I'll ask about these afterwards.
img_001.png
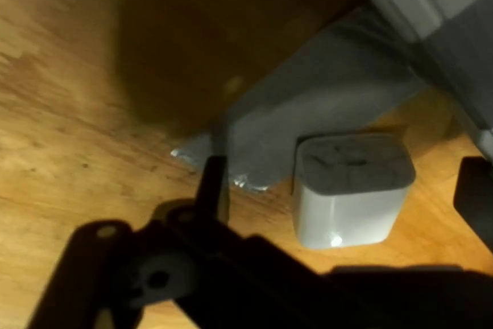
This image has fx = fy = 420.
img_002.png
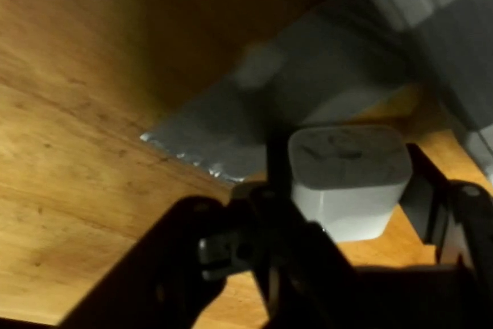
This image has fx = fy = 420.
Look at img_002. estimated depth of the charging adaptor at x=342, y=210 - 14.9 centimeters
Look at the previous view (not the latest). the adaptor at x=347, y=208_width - 4.4 centimeters
